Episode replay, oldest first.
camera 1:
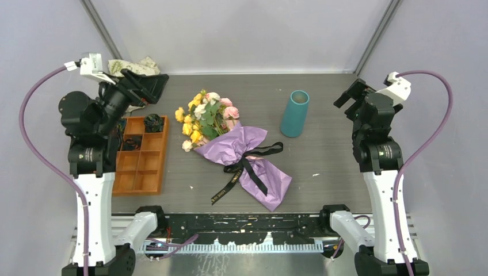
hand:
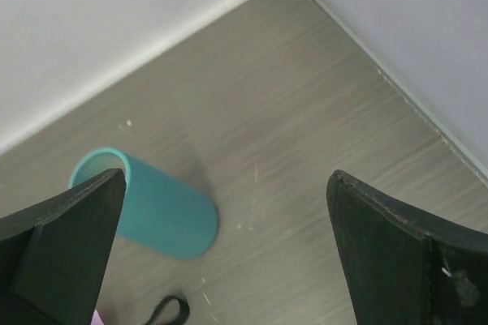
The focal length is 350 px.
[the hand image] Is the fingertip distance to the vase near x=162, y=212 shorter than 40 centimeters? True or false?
True
